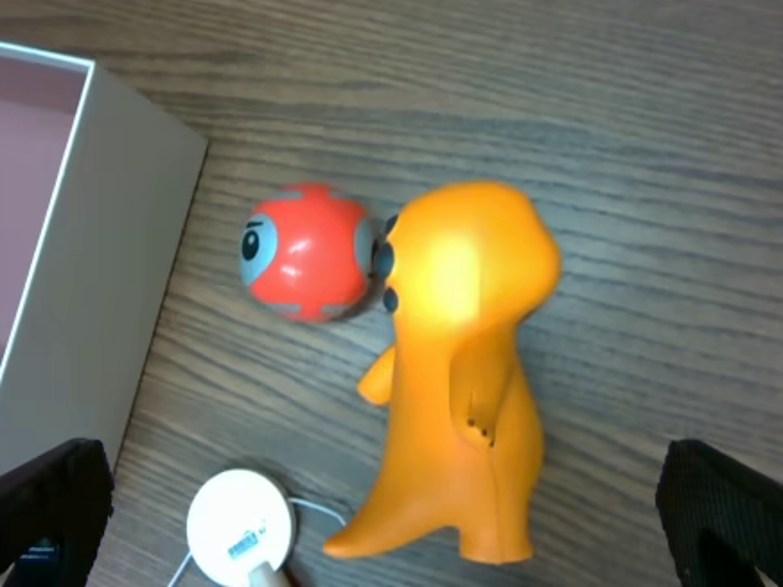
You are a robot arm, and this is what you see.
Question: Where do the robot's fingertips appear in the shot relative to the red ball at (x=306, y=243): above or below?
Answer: below

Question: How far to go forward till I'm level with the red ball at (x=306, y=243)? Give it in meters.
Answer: 0.137 meters

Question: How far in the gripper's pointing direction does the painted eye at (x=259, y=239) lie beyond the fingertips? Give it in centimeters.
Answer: 14.0 centimeters

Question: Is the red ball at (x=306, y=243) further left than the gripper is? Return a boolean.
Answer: true

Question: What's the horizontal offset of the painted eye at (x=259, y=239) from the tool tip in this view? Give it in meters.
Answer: left by 0.046 meters

